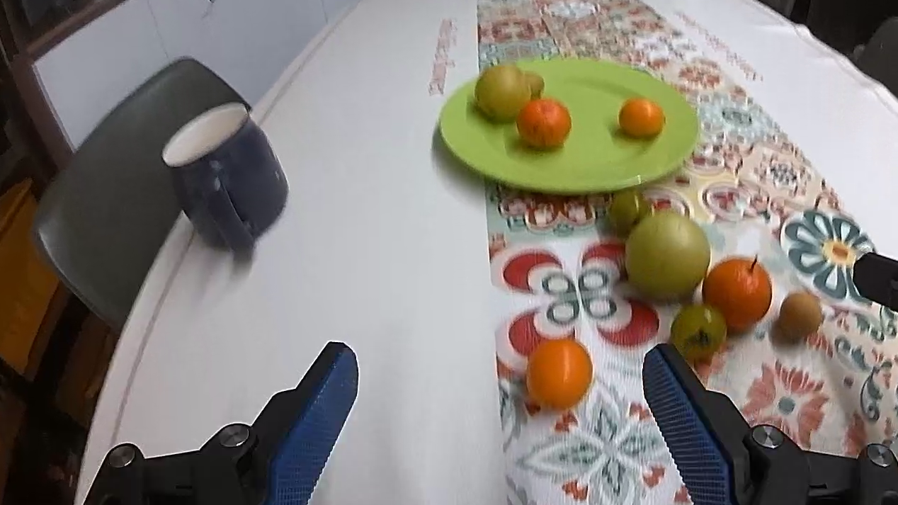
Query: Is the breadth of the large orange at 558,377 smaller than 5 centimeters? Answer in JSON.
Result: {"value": true}
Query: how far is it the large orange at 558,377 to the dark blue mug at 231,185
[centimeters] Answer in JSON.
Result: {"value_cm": 25}
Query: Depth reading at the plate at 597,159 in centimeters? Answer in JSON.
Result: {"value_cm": 32}
